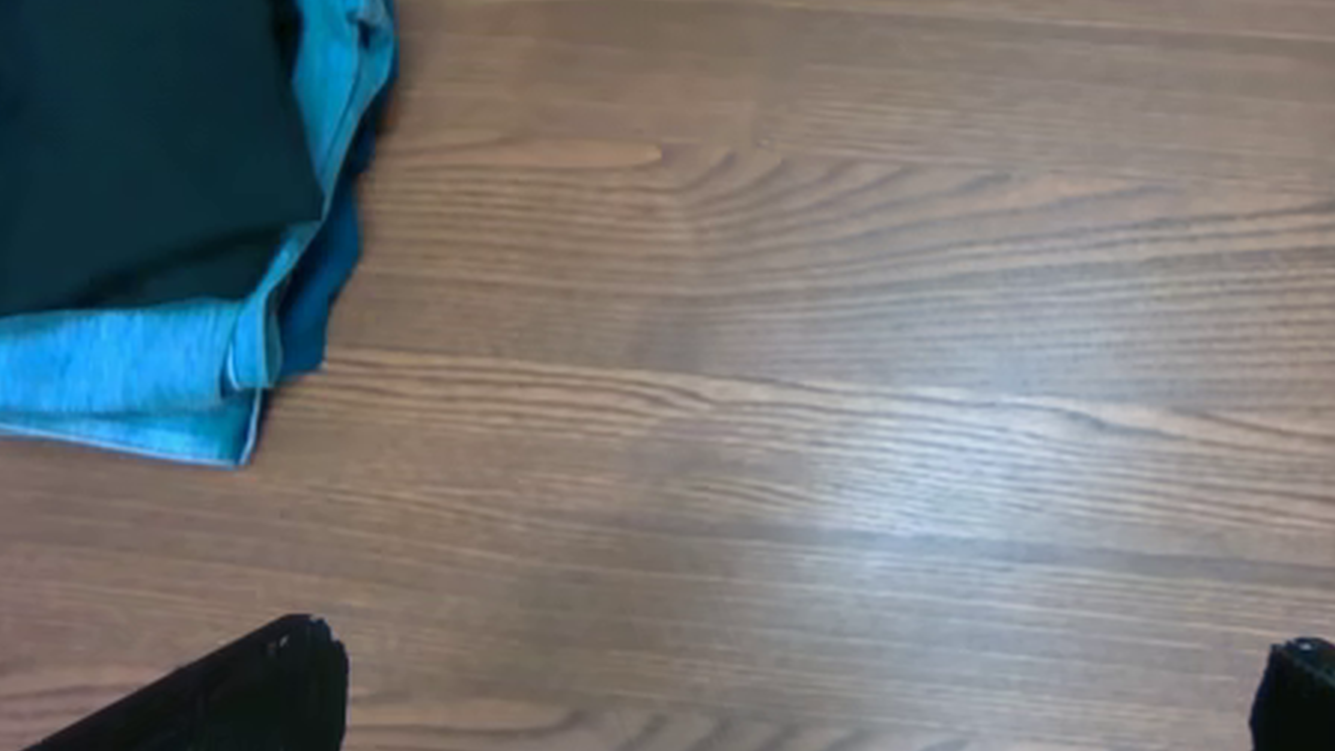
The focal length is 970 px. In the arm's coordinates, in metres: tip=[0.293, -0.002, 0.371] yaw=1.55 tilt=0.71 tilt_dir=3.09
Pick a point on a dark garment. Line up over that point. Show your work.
Dark garment: pixel (84, 177)
Going straight down, the gripper lands at: (779, 597)
Gap right in the image ~ -0.291 m
Gap up in the image ~ 0.165 m
Image right, in the arm's axes = (cos(yaw), sin(yaw)) = (cos(1.55), sin(1.55)) = (0.021, 1.000)
Image up, in the arm's axes = (-sin(yaw), cos(yaw)) = (-1.000, 0.021)
Move = gap right * image right + gap up * image up = -0.291 * (0.021, 1.000) + 0.165 * (-1.000, 0.021) = (-0.171, -0.288) m
New position = tip + move = (0.293, -0.002) + (-0.171, -0.288) = (0.122, -0.290) m
Length of the move = sqrt((-0.171)**2 + (-0.288)**2) = 0.335 m
Already lined up (within 0.02 m)? 0.335 >= 0.02, so no
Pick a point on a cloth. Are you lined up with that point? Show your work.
Cloth: pixel (138, 382)
Going straight down, the gripper lands at: (779, 597)
Gap right in the image ~ -0.284 m
Gap up in the image ~ 0.087 m
Image right, in the arm's axes = (cos(yaw), sin(yaw)) = (cos(1.55), sin(1.55)) = (0.021, 1.000)
Image up, in the arm's axes = (-sin(yaw), cos(yaw)) = (-1.000, 0.021)
Move = gap right * image right + gap up * image up = -0.284 * (0.021, 1.000) + 0.087 * (-1.000, 0.021) = (-0.093, -0.282) m
New position = tip + move = (0.293, -0.002) + (-0.093, -0.282) = (0.200, -0.284) m
Length of the move = sqrt((-0.093)**2 + (-0.282)**2) = 0.297 m
Lined up (within 0.02 m)? 0.297 >= 0.02, so no
